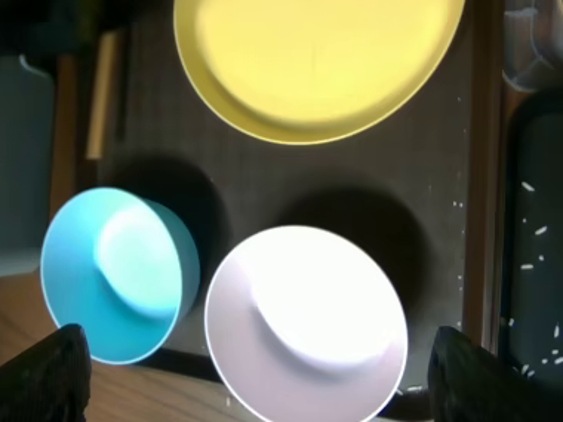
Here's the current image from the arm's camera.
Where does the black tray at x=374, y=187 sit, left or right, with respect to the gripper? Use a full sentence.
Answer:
To grasp the black tray at x=374, y=187, the jaws have to slide right.
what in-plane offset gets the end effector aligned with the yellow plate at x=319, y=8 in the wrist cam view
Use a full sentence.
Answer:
To aim the arm at the yellow plate, jog it 4.1cm right and 5.1cm up.
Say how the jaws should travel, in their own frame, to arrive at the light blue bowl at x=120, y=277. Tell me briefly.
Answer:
You'd move 10.6cm left, 14.6cm down and 24.2cm forward.
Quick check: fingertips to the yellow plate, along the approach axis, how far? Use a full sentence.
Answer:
Depth-wise, along the approach, the yellow plate lies in front of the fingers by 26.0cm.
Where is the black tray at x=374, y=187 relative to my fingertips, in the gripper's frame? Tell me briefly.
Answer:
The gripper should go 7.4cm right, 5.1cm down and 20.4cm forward.
